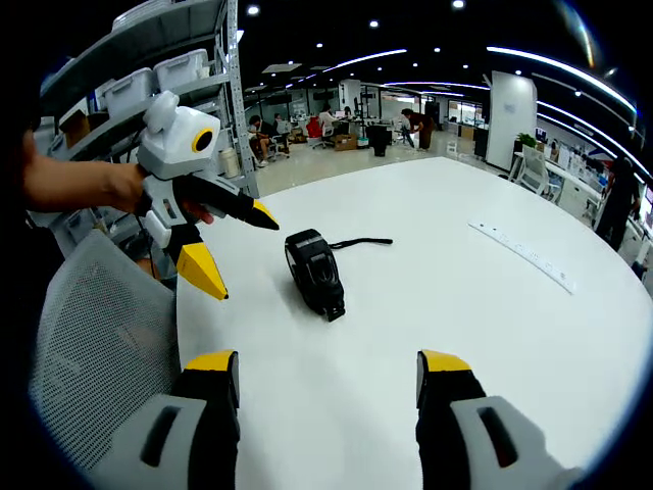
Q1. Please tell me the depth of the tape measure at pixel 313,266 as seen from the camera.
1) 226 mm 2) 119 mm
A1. 1) 226 mm

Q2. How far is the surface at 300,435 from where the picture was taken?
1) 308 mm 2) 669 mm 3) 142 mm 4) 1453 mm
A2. 3) 142 mm

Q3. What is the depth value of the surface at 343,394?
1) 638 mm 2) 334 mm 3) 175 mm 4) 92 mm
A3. 3) 175 mm

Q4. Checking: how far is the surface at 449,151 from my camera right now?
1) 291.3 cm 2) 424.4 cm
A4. 2) 424.4 cm

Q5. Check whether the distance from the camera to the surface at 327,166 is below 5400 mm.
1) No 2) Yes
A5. 2) Yes

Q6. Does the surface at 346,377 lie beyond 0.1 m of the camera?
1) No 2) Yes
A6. 2) Yes

